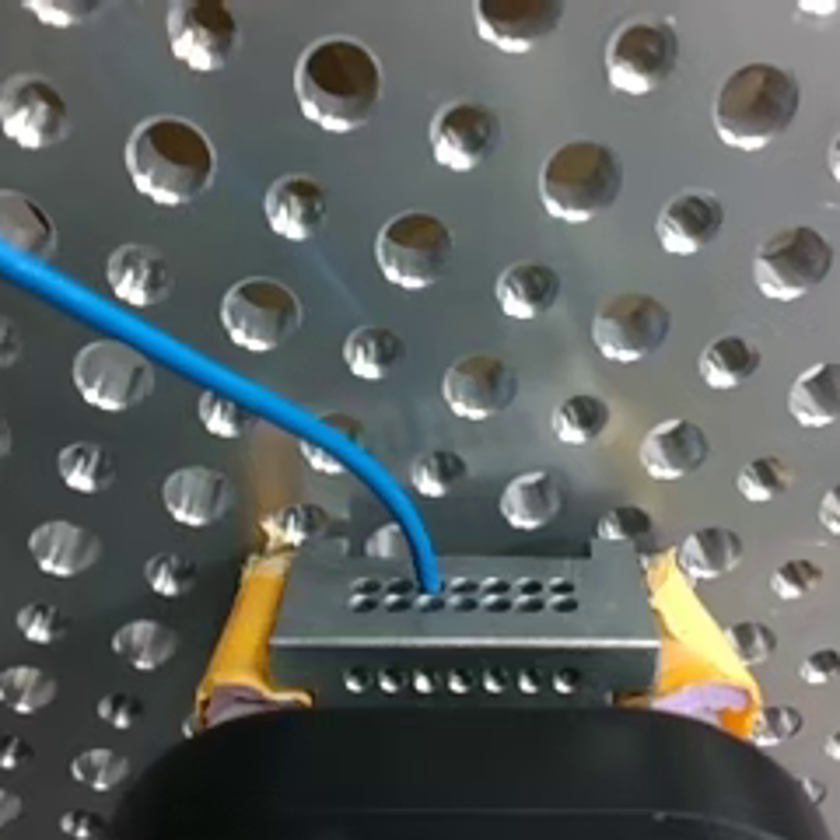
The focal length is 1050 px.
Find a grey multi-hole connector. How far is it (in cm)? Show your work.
Position in the image: (533, 635)
Opposite edges: (278, 624), (652, 624)
Size in pixels = 652 - 278 = 374 px
Real size ≈ 3.9 cm
Depth = focal length * real size / size in pixels = 1050 * 3.9 / 374 = 10.9 cm
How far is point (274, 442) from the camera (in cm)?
13.6
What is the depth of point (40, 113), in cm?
11.3
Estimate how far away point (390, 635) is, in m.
0.11
